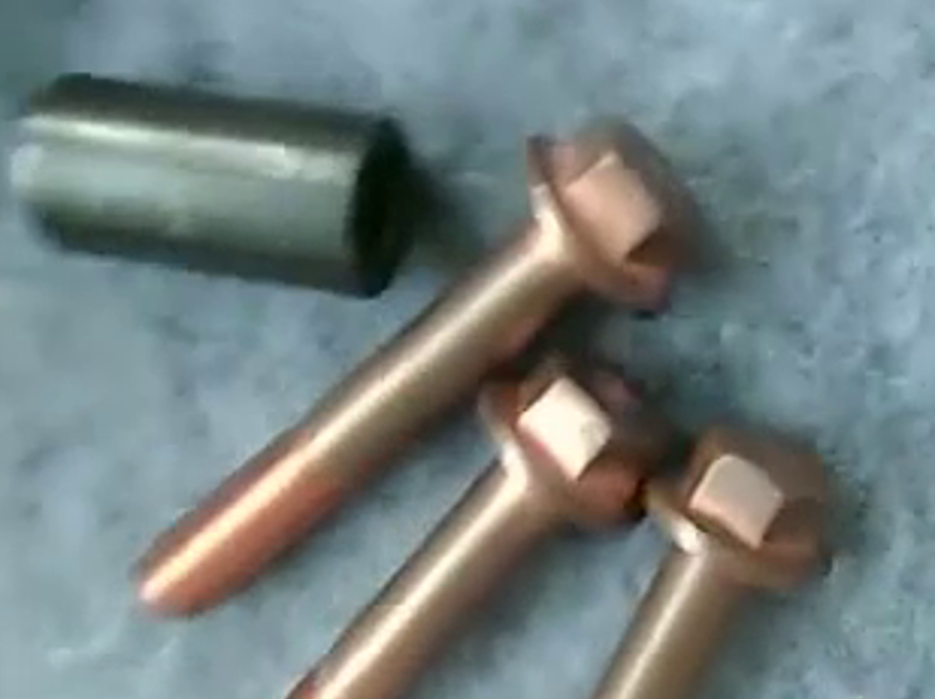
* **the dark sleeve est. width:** 1.7 centimetres.
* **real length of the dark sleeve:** 3.9 centimetres.
